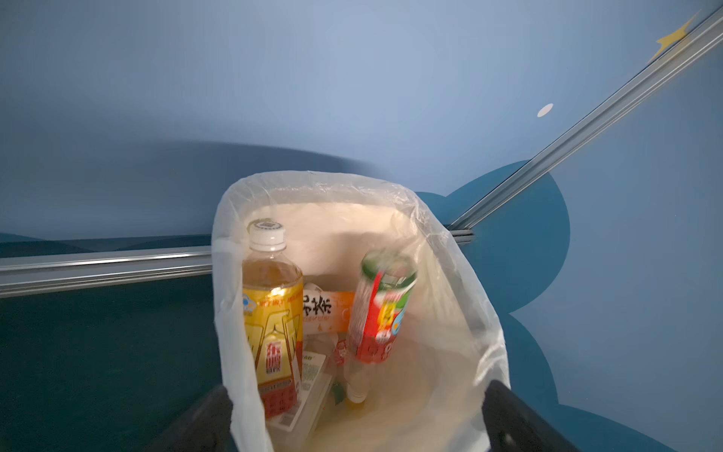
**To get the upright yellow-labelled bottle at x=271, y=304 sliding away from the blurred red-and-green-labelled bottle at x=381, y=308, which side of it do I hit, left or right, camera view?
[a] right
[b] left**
a

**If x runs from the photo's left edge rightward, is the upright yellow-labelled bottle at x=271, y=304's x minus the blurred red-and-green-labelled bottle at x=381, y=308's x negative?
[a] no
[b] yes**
b

